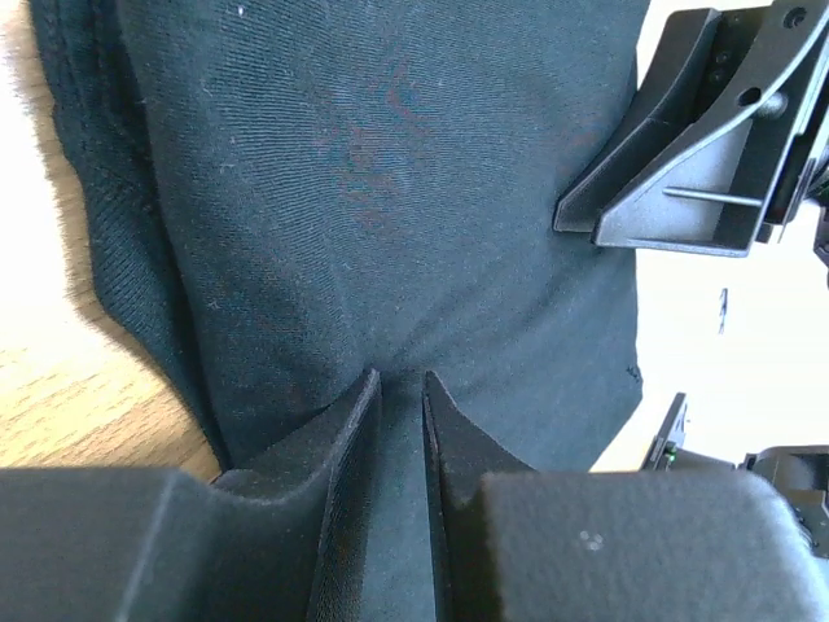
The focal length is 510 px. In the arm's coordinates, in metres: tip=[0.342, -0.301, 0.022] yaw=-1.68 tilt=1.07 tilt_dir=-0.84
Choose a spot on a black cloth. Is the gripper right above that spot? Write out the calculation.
Black cloth: at (389, 157)
Where the gripper would land: (386, 370)
Gap right in the image ≈ -0.001 m
Gap up in the image ≈ 0.061 m
Image right, in the arm's axes = (cos(yaw), sin(yaw)) = (cos(-1.68), sin(-1.68)) = (-0.109, -0.994)
Image up, in the arm's axes = (-sin(yaw), cos(yaw)) = (0.994, -0.109)
Move = gap right · image right + gap up · image up = -0.001 · (-0.109, -0.994) + 0.061 · (0.994, -0.109) = (0.061, -0.006) m
New position = tip + move = (0.342, -0.301) + (0.061, -0.006) = (0.403, -0.307) m
Distance to move = √(0.061² + (-0.006)²) = 0.061 m
Lined up (within 0.02 m)? 0.061 ≥ 0.02, so no
